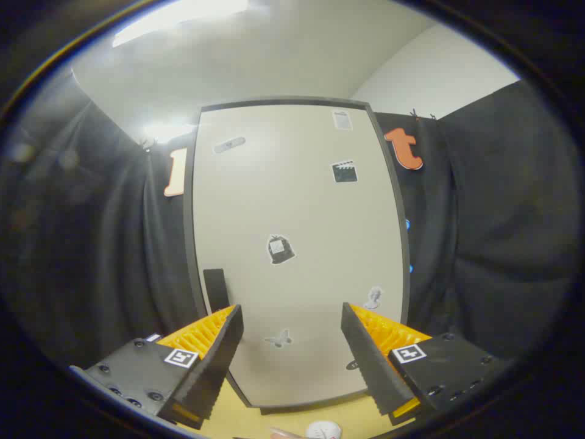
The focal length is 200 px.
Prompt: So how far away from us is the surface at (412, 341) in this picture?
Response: about 74 millimetres

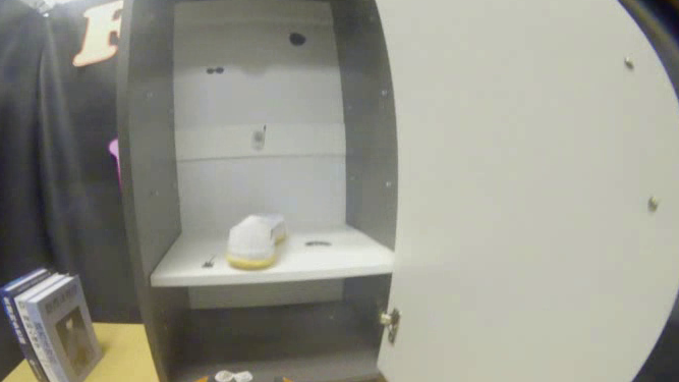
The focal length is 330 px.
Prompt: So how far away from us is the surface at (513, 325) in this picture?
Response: about 243 millimetres

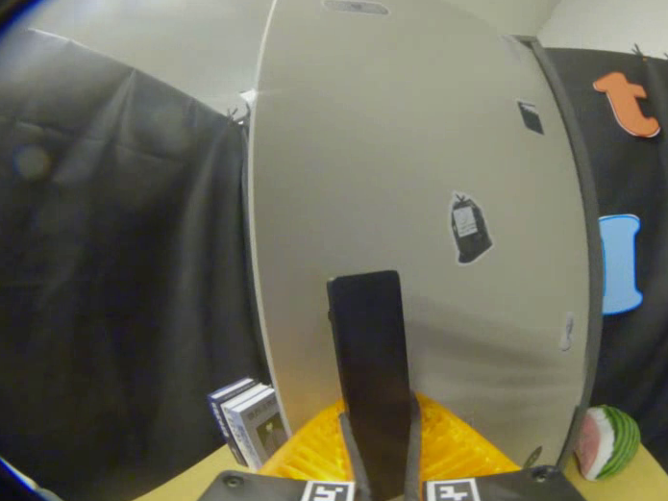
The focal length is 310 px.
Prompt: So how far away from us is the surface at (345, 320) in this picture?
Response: about 118 millimetres

